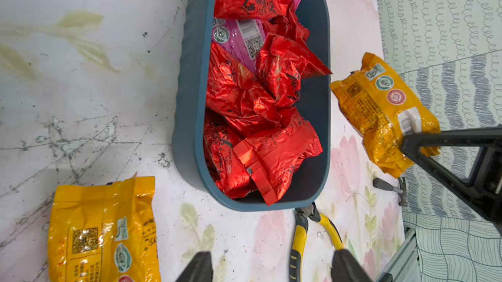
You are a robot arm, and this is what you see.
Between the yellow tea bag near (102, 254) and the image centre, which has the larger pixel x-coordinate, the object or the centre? the centre
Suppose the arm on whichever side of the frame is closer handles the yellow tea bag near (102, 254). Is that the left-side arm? yes
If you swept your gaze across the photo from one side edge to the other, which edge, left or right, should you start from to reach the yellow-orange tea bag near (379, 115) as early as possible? right
